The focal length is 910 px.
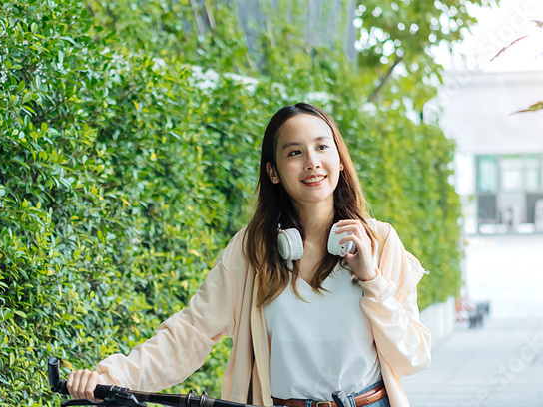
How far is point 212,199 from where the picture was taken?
5029 mm

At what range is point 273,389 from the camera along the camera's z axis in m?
2.20

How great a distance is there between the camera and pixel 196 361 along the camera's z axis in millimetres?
2265

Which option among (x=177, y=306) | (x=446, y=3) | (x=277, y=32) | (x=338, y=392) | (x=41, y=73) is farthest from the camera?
(x=446, y=3)

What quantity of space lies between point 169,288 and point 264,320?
232 cm

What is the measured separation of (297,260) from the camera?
2.27 metres

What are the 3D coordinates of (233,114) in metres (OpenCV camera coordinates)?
(-0.23, -0.53, 5.52)

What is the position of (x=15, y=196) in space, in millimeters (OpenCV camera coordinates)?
(-902, -28, 3172)

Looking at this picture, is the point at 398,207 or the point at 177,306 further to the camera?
the point at 398,207

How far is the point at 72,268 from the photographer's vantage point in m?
3.50

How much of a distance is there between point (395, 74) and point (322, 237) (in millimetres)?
9694

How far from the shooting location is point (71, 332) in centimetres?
355

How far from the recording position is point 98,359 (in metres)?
3.71

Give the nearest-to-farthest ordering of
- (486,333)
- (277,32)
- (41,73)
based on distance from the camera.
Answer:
1. (41,73)
2. (277,32)
3. (486,333)

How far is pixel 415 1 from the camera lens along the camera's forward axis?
36.0 feet

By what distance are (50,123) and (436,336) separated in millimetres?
8867

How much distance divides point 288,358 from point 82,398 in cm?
50

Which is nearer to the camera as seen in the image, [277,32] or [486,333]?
[277,32]

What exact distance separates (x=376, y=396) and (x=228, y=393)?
1.23 feet

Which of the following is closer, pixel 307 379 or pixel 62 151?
pixel 307 379

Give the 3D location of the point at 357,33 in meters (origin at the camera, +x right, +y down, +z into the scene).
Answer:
(1.07, -2.13, 11.73)

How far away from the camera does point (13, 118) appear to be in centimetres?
312

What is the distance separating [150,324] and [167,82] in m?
1.15
